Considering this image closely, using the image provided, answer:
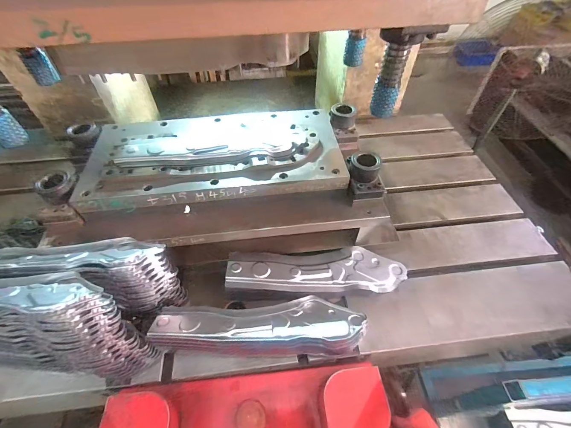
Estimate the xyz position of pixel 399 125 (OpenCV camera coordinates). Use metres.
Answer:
(0.449, -0.351, 1.128)

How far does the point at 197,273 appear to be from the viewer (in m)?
0.771

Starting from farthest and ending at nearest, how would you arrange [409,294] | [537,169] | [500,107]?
[537,169], [500,107], [409,294]

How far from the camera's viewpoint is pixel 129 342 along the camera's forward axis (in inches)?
21.71

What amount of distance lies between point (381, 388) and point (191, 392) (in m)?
0.388

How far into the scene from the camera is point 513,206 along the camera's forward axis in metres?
0.893

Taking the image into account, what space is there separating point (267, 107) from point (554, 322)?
1.516m

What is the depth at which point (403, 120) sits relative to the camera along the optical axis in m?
1.139

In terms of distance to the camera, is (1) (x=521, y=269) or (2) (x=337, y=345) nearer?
(2) (x=337, y=345)

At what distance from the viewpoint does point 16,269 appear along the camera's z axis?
0.562 metres

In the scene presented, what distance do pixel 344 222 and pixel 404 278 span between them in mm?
201

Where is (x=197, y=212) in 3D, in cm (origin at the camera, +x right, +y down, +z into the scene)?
(-21.4, -0.5, 69.6)

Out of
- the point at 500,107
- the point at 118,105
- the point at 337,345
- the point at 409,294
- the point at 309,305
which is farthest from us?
the point at 500,107

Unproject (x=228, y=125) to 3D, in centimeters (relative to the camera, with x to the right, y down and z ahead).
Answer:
(-15.3, -24.1, 77.4)

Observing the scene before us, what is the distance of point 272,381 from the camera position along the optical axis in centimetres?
62.9

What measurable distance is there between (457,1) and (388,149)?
2.693ft

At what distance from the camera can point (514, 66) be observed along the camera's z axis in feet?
5.134

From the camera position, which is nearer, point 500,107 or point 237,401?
point 237,401

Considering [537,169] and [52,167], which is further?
[537,169]

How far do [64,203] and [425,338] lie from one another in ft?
2.923

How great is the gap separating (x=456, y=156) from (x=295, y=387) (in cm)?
96.3

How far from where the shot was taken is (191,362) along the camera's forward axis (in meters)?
0.631

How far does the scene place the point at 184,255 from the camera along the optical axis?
2.464 ft
